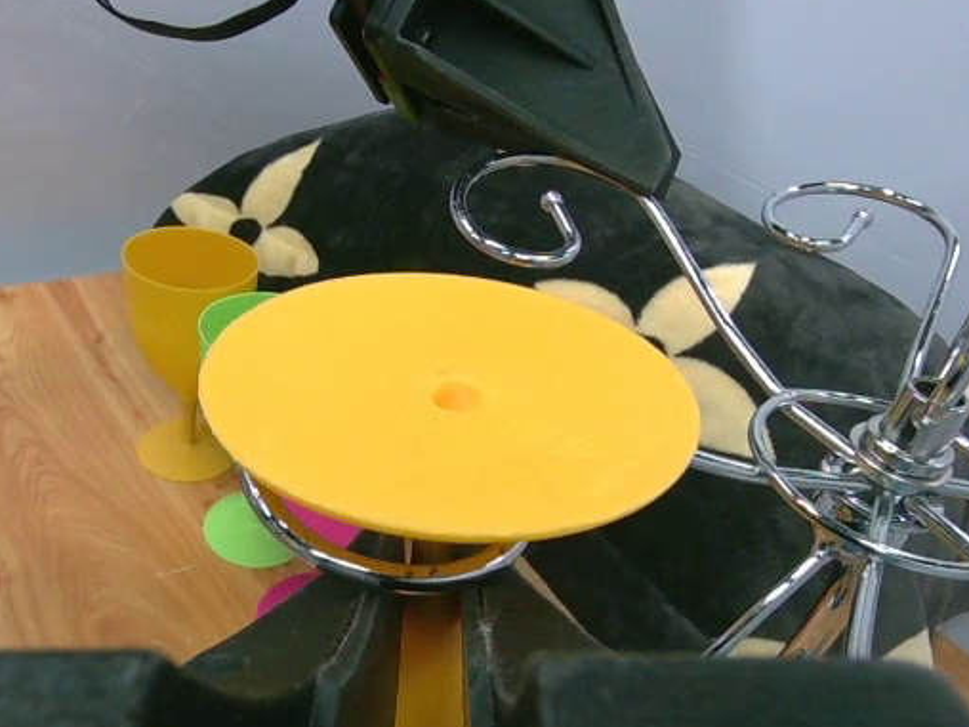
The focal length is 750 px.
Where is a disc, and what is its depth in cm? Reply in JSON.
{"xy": [409, 405], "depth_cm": 10.9}
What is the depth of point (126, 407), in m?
0.595
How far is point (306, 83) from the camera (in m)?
0.811
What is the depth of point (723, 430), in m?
0.376
